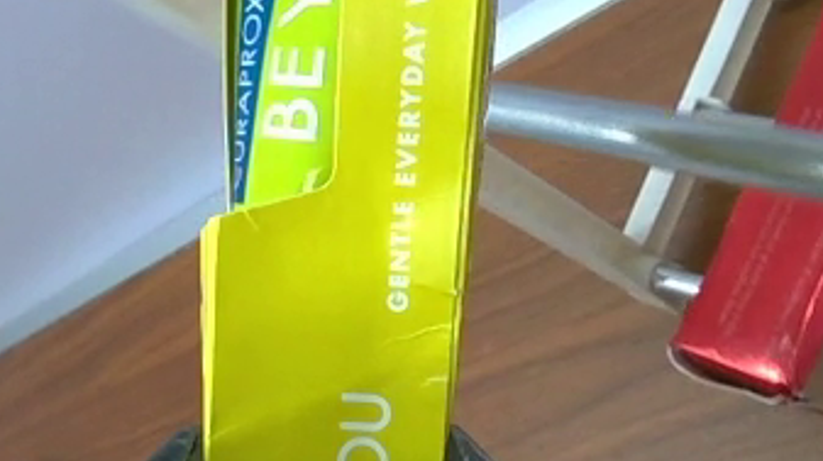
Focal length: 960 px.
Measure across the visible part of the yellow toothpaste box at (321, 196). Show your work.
True size: about 3.3 cm
Endpoints: (230, 192), (472, 205)
Size in the image = sqrt((472 - 230)^2 + (205 - 192)^2) = 242 px
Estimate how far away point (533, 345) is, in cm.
39.6
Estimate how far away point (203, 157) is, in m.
0.563
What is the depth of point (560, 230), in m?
0.301
